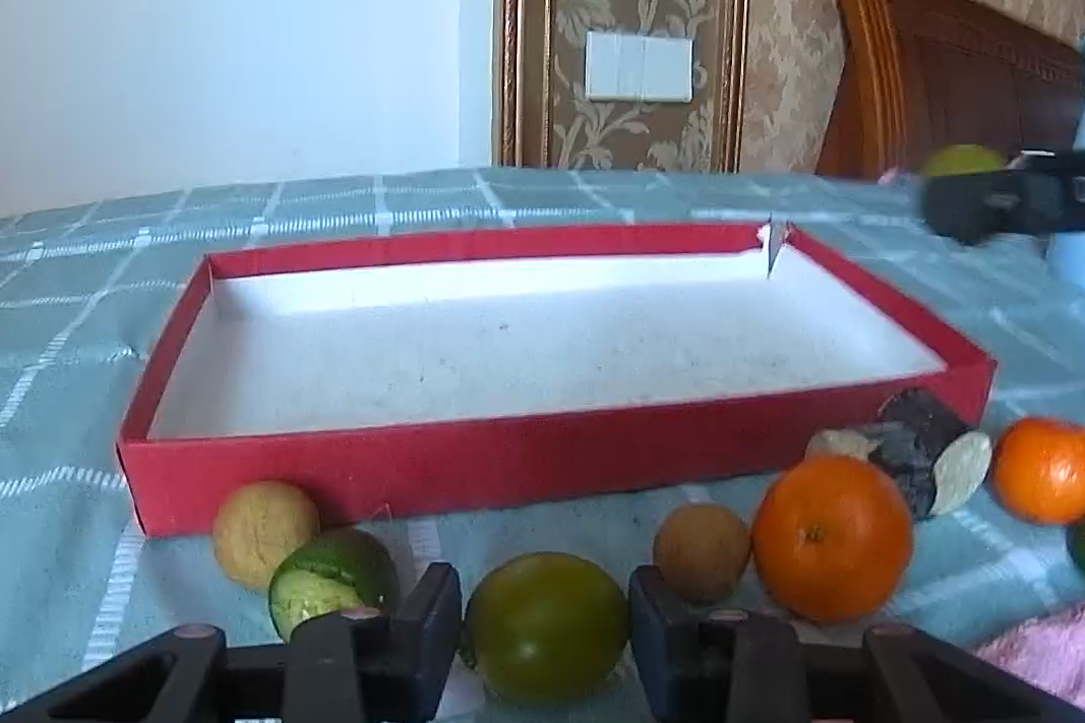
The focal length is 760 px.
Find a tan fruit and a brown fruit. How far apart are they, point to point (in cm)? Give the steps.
Tan fruit: pixel (264, 534), depth ≈ 18.0 cm
Brown fruit: pixel (702, 552), depth ≈ 18.7 cm
Difference across the image ≈ 11.1 cm
Depth difference = 18.7 − 18.0 = 0.7 cm
Total distance = √(difference across the image² + depth difference²) = √(11.1² + 0.7²) = 11.1 cm
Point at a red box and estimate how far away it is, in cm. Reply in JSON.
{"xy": [549, 455], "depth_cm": 21.9}
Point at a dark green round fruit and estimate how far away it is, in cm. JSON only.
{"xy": [546, 623], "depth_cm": 13.8}
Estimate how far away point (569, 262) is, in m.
0.390
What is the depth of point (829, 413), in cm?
23.8
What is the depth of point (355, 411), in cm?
27.3
